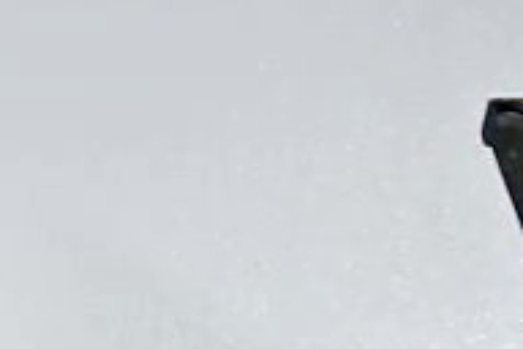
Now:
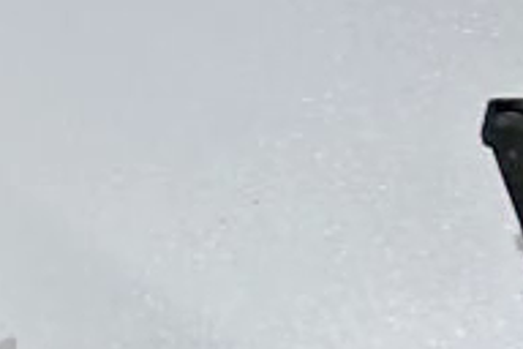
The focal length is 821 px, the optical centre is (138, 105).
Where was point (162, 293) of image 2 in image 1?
[202, 330]
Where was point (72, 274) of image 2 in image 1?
[119, 312]
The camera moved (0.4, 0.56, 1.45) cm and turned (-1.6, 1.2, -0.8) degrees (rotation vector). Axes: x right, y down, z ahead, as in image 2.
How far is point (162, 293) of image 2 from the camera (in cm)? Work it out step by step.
Match in image 1: (202, 330)
Lens distortion: small
With the camera's turn undone = (202, 330) rotated by (1.6, -1.2, 0.8) degrees = (181, 306)
Disparity in x = 181 - 162 = 19 px
Pixels from centre = 181 - 138 = 43 px
Depth = (focal length × move right - pixels from centre × move ahead) / disparity = (821 × 0.4 - 43 × 1.45) / 19 = (328.4 - 62.35) / 19 = 266.05 / 19 = 14.0 cm
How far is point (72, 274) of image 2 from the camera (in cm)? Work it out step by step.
Match in image 1: (119, 312)
Lens distortion: small
With the camera's turn undone = (119, 312) rotated by (1.6, -1.2, 0.8) degrees = (99, 288)
Disparity in x = 99 - 72 = 27 px
Pixels from centre = 99 - 138 = -39 px
Depth = (focal length × move right - pixels from centre × move ahead) / disparity = (821 × 0.4 - (-39) × 1.45) / 27 = (328.4 - (-56.55)) / 27 = 384.95 / 27 = 14.3 cm
